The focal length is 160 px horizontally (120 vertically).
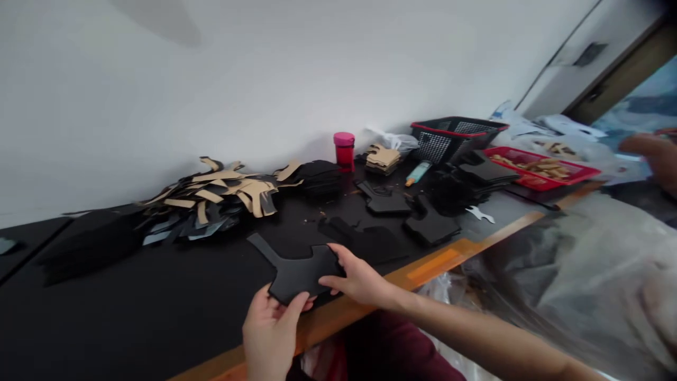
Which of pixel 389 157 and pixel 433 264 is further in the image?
pixel 389 157

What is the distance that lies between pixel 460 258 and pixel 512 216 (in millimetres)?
271

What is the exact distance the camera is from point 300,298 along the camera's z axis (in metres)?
0.235

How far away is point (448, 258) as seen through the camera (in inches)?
13.78

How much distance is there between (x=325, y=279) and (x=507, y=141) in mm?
1112

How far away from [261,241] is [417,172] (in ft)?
1.878

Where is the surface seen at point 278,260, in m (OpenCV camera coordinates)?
(-0.101, 0.151, 0.266)

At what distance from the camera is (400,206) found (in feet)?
1.519

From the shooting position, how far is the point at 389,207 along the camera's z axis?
464mm

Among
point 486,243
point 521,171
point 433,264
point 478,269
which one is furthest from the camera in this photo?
point 478,269

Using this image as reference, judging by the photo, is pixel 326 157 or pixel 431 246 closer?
pixel 431 246

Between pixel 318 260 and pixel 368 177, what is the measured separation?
47.9 centimetres

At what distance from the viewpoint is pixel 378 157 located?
62.7 centimetres

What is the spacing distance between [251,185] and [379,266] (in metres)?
0.413

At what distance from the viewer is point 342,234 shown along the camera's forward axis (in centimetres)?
38.0

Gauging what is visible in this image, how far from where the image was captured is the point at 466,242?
0.386m

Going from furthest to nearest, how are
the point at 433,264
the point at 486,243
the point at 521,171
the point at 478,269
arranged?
1. the point at 478,269
2. the point at 521,171
3. the point at 486,243
4. the point at 433,264

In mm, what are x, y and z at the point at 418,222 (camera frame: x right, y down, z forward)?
(192, 108, 408)

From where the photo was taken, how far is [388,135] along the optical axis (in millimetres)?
689

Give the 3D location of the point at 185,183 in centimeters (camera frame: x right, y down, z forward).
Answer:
(-39.5, -2.2, 41.9)

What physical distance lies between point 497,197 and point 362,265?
562 millimetres

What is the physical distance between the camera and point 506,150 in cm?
72.5

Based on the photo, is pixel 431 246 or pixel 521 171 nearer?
pixel 431 246
